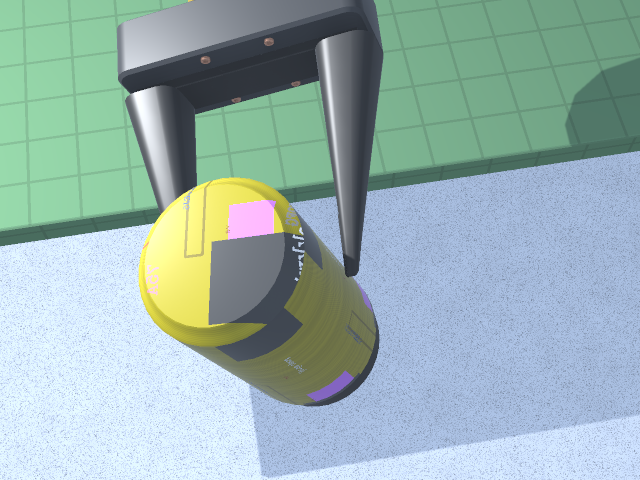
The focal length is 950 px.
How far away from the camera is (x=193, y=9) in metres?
0.483

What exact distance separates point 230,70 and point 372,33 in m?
0.073

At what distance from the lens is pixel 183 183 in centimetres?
46.9

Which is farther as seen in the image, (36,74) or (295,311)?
(36,74)

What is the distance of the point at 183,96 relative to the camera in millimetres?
493

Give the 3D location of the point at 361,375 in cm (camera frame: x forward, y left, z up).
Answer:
(47.3, -2.1, -6.7)

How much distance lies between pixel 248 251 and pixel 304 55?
13.9 centimetres

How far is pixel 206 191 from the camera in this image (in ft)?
1.282

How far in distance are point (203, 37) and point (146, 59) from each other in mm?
32

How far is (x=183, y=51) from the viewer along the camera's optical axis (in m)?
0.475

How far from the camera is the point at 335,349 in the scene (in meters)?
0.425

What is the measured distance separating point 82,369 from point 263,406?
30.0 cm

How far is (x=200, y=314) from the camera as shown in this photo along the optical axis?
14.59 inches

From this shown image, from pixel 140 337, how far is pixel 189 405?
0.145 meters

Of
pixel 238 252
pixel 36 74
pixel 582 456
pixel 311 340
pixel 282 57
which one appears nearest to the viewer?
pixel 238 252

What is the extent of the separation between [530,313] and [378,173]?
79.4 centimetres

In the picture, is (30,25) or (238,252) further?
(30,25)

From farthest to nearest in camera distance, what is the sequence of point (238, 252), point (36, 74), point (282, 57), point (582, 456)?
point (582, 456)
point (36, 74)
point (282, 57)
point (238, 252)

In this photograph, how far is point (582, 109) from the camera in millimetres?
893

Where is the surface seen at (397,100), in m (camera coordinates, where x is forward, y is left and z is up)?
(0.899, -0.073, 0.131)

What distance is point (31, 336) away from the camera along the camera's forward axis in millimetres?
1564

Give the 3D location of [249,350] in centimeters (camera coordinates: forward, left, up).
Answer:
(38.0, 2.8, -4.4)
